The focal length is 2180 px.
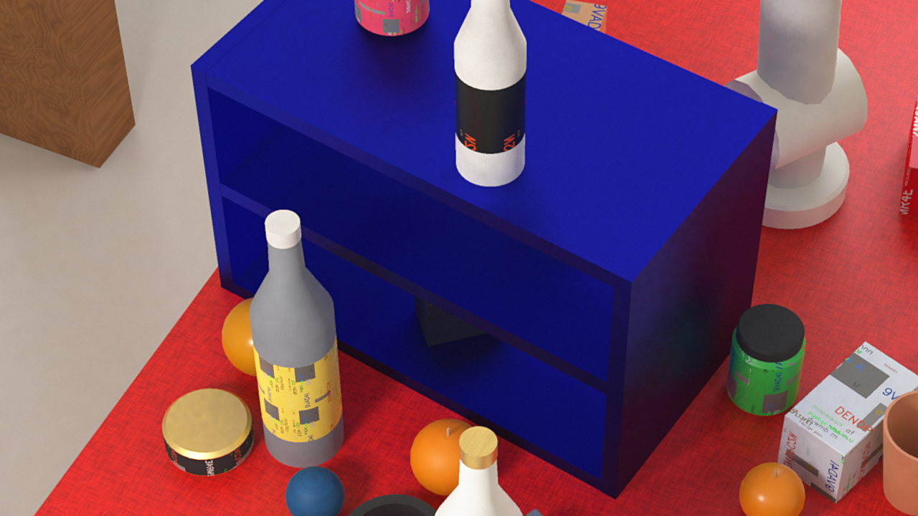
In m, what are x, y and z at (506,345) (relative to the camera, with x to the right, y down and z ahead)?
(0.047, 0.086, 2.147)

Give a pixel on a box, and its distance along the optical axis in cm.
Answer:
[843,422], 200.6 cm

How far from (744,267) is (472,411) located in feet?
0.962

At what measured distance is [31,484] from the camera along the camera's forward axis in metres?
2.873

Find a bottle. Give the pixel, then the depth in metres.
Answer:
[295,353], 1.945 metres

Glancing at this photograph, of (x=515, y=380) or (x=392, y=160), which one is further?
(x=515, y=380)

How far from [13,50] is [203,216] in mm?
363

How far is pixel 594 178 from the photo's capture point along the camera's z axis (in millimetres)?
1895

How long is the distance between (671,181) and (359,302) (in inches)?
16.69

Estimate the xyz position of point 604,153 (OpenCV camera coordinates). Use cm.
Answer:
(12.8, -9.2, 191.5)

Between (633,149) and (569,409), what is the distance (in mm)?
301

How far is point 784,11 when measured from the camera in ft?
6.896

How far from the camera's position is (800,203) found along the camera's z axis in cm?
224.7

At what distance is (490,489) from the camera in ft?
5.707

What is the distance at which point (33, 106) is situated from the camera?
126.85 inches

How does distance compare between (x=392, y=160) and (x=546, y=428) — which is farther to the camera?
(x=546, y=428)

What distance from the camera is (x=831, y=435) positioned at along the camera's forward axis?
6.548ft

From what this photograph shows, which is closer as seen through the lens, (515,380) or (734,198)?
(734,198)

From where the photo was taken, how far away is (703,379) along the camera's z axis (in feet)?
6.948
